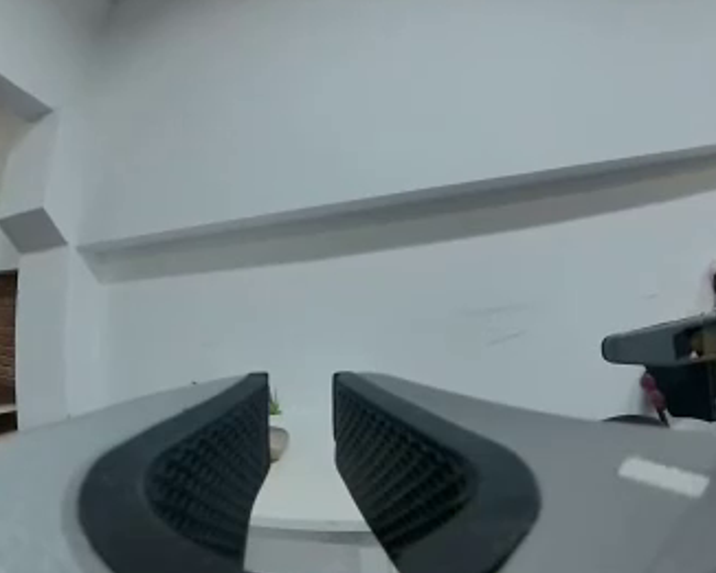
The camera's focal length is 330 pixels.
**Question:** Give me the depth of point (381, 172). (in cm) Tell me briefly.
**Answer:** Roughly 107.3 centimeters from the viewpoint.

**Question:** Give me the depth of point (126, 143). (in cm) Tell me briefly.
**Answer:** Roughly 116.6 centimeters from the viewpoint.

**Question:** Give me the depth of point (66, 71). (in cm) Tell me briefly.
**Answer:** Roughly 105.3 centimeters from the viewpoint.

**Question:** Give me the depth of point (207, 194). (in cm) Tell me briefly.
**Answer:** Roughly 111.2 centimeters from the viewpoint.

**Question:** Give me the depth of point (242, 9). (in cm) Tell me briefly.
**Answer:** Roughly 118.4 centimeters from the viewpoint.

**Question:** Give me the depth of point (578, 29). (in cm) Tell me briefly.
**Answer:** Roughly 106.1 centimeters from the viewpoint.

